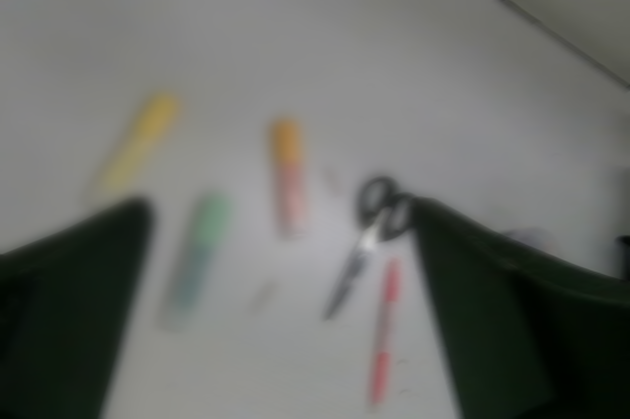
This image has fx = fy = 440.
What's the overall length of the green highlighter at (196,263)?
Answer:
close to 121 millimeters
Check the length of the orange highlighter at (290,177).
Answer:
Maybe 117 millimeters.
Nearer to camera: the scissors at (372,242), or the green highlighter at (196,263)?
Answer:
The green highlighter is the nearer one.
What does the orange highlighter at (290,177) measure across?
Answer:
It's about 27 millimeters across.
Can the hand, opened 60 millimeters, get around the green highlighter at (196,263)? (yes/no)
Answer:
yes
